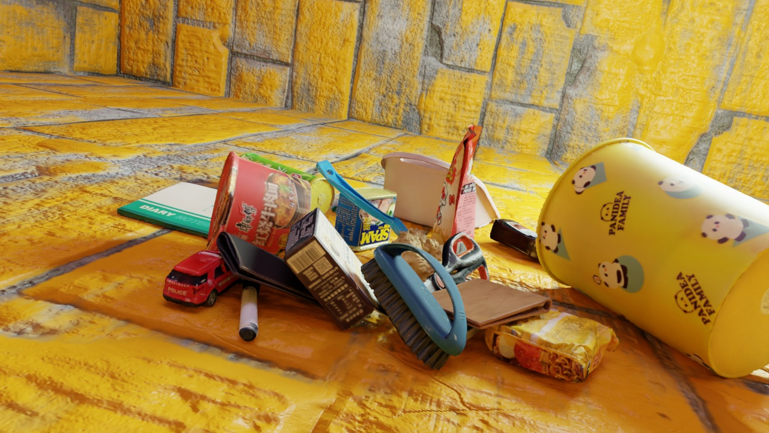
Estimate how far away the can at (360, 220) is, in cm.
85.0
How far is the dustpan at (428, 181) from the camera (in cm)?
107.3
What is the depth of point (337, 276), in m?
0.579
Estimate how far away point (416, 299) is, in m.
0.522
